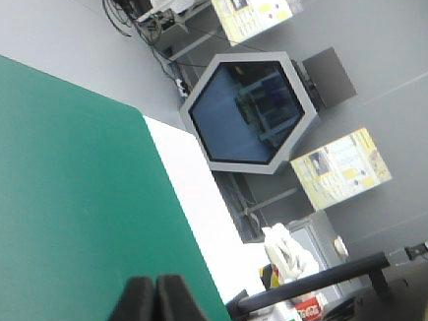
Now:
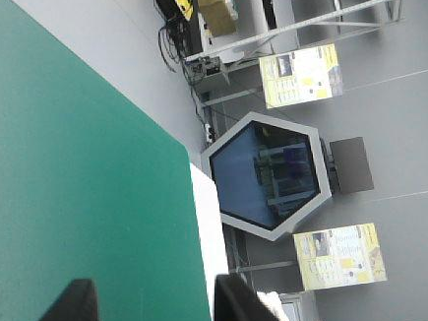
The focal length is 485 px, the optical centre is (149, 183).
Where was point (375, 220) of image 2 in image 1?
[366, 124]
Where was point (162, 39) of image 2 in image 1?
[108, 7]
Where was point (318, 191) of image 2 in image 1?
[303, 113]
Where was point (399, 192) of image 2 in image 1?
[383, 90]
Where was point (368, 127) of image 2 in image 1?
[336, 35]
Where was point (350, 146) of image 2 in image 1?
[323, 59]
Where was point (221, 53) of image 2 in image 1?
[172, 4]
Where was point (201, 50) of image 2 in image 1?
[150, 7]
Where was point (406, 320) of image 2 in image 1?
[422, 212]
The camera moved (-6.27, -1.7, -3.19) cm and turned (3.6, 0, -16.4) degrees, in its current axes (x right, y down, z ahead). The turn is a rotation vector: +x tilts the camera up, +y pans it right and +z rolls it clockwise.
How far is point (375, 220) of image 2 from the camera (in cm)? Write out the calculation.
In image 1: (366, 124)
Lens distortion: small
With the camera's turn undone = (366, 124) rotated by (-3.6, 0, 16.4) degrees = (369, 218)
Parallax in x = 369 - 375 = -6 px, too small to triangulate
Depth ≈ 401.1 cm
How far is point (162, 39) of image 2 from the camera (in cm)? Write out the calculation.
In image 1: (108, 7)
Lens distortion: small
With the camera's turn undone = (108, 7) rotated by (-3.6, 0, 16.4) degrees = (155, 36)
Parallax in x = 155 - 162 = -7 px, too small to triangulate
Depth ≈ 416.1 cm
